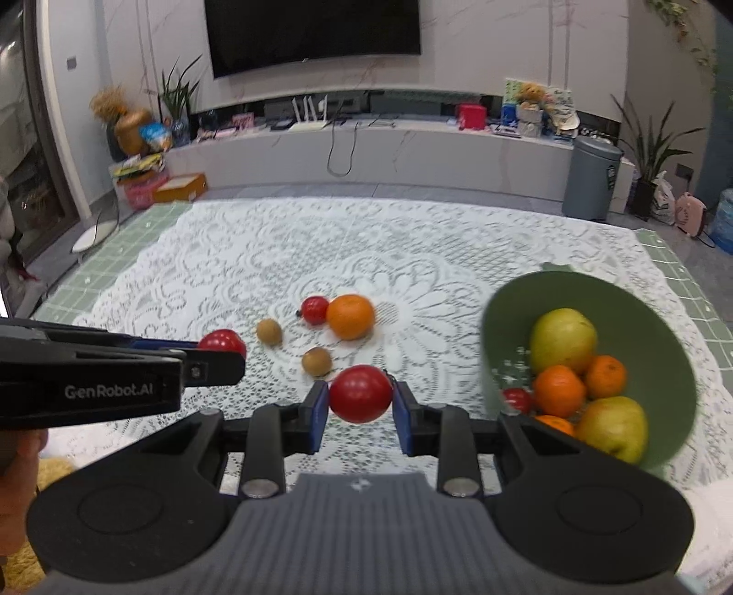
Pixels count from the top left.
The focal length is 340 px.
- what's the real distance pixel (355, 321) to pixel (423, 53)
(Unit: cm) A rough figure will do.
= 178
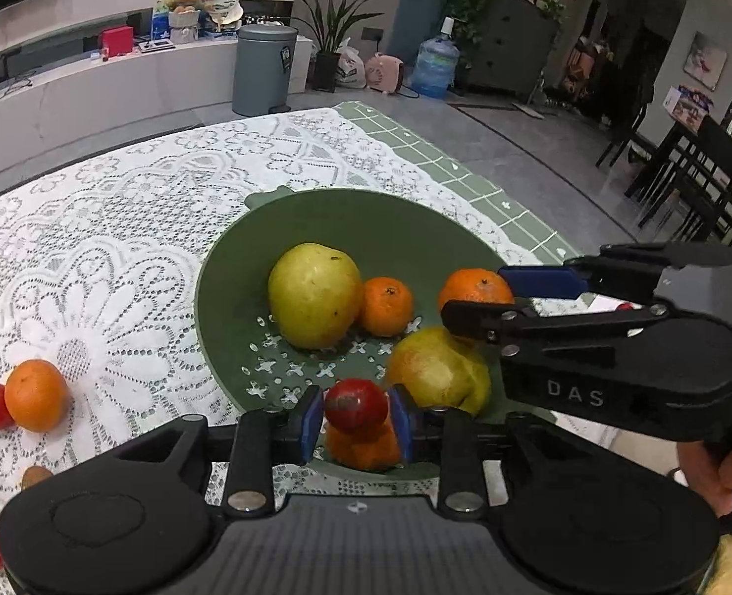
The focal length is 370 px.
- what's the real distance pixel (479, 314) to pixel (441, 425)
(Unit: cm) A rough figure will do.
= 7
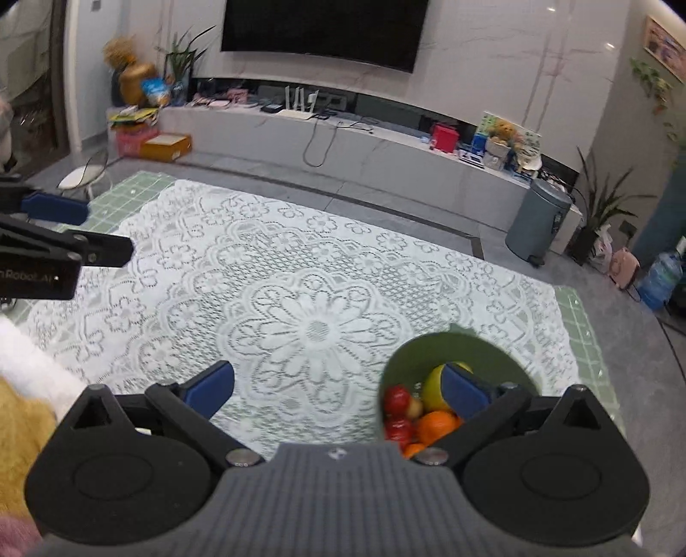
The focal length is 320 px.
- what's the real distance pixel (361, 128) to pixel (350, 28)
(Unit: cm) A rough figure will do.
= 62
